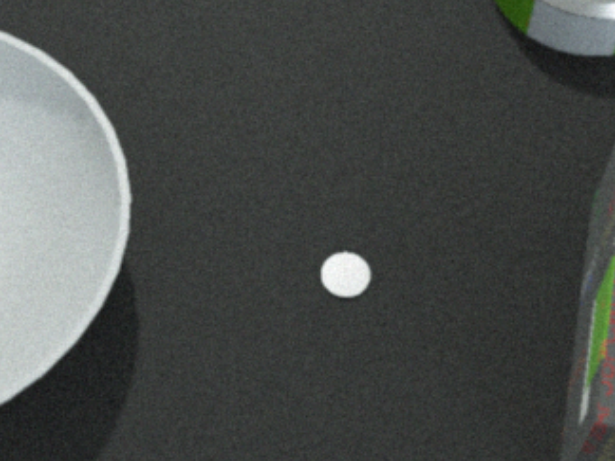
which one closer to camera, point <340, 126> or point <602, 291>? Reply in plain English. That's point <602, 291>.
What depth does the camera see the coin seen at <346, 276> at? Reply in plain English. 59.0 centimetres from the camera.
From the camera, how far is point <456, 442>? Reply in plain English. 56.1 centimetres, roughly.
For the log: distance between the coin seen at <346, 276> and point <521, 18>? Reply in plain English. 14.0 centimetres or so.
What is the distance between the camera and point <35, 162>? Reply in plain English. Somewhere near 60.0 centimetres.
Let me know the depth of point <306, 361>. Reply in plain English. Looks like 57.5 centimetres.
